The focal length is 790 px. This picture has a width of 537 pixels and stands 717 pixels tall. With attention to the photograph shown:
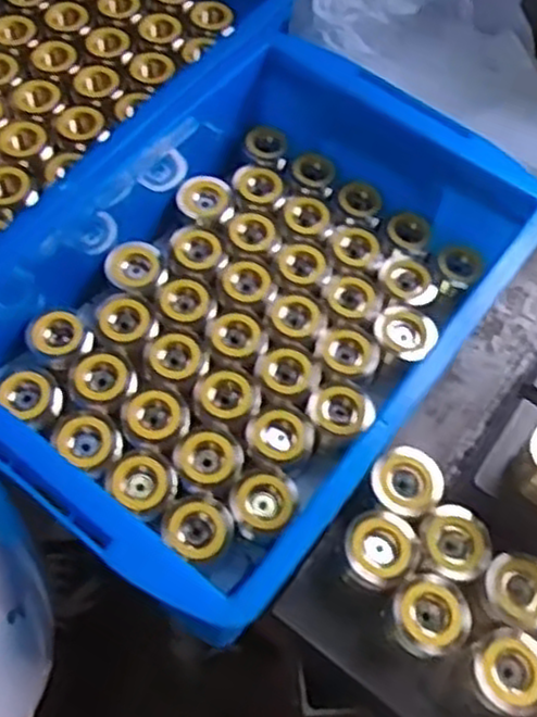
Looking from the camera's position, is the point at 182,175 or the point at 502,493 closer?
the point at 502,493

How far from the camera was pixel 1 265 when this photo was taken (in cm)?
46.5

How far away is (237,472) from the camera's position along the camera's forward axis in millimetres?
480

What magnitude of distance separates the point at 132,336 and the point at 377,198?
0.207 m

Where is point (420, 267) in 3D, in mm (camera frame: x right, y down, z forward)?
(104, -63, 547)

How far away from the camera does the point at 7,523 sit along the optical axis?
42.5 cm

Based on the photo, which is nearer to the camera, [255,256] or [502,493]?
[502,493]

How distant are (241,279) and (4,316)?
15.8 centimetres

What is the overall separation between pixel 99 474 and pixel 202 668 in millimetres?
427

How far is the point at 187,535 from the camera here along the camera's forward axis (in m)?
0.454

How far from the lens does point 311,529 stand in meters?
0.395

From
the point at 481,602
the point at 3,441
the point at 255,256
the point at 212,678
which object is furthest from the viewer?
the point at 212,678

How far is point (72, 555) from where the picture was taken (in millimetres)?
802

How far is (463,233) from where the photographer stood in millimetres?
558

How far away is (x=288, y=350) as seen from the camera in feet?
1.704

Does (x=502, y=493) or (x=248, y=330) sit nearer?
(x=502, y=493)

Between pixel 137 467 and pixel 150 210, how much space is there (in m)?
0.194

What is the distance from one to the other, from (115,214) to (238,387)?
0.150 meters

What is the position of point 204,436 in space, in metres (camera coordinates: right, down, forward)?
(-0.039, 0.047, 0.479)

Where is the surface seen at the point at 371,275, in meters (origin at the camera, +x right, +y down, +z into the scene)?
(0.072, -0.059, 0.559)

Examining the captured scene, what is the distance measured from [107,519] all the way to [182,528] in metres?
0.079

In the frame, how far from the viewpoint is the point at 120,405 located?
0.488 meters

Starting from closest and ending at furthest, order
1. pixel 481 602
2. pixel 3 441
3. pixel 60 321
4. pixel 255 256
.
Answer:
pixel 3 441 < pixel 481 602 < pixel 60 321 < pixel 255 256
